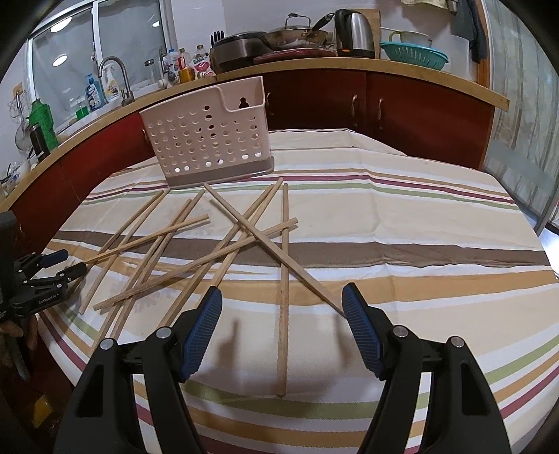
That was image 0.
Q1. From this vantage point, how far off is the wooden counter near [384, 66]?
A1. Around 38.6 centimetres.

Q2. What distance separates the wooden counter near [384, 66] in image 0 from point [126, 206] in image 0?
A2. Around 69.0 centimetres.

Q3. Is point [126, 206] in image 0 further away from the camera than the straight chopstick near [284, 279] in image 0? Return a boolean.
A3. True

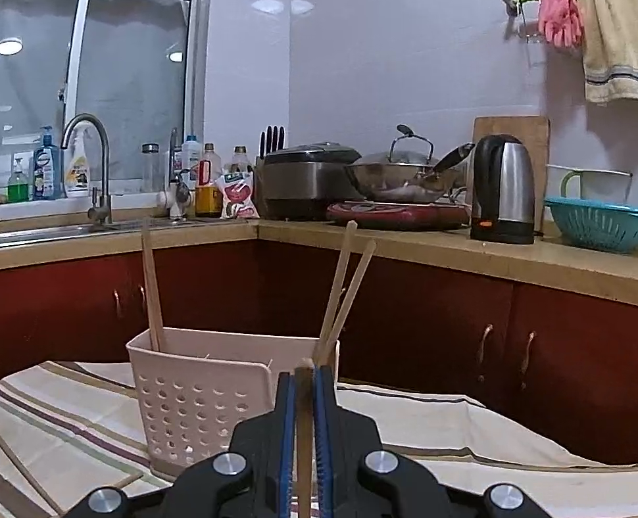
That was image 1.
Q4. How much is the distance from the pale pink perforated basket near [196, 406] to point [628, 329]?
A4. Around 59.2 centimetres.

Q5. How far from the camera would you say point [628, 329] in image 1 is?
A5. Around 46.9 centimetres.

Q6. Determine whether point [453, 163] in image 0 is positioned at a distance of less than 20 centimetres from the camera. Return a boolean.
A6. False

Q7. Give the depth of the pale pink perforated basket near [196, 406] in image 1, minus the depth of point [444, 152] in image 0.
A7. -12.0 centimetres.

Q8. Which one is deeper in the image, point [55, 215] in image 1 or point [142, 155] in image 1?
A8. Point [142, 155] in image 1.

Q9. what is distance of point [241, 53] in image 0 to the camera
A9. Around 77.4 centimetres.

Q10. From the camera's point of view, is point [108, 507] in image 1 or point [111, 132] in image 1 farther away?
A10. Point [111, 132] in image 1.

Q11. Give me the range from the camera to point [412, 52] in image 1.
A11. Around 133.0 centimetres.

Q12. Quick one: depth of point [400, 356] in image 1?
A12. Around 79.4 centimetres.

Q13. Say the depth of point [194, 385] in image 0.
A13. Around 11.9 centimetres.

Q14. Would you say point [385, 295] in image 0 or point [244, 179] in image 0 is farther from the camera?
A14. Point [244, 179] in image 0.

